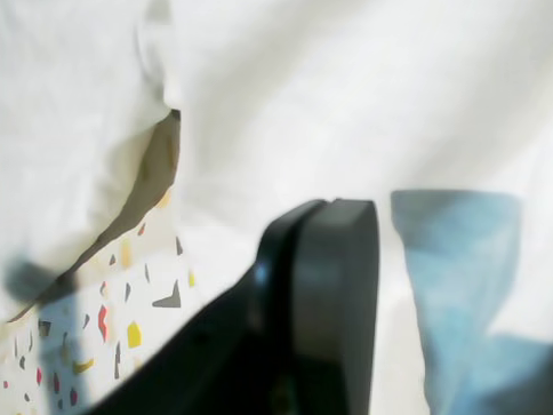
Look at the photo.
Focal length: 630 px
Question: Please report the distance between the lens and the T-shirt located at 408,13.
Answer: 130 mm.

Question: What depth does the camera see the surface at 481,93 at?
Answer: 114 mm.

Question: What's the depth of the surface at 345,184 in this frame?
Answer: 142 mm.

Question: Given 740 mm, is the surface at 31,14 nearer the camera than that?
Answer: Yes.

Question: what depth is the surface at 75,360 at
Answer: 327 mm.

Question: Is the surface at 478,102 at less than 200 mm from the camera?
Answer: Yes.

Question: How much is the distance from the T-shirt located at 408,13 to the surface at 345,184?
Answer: 39 mm.

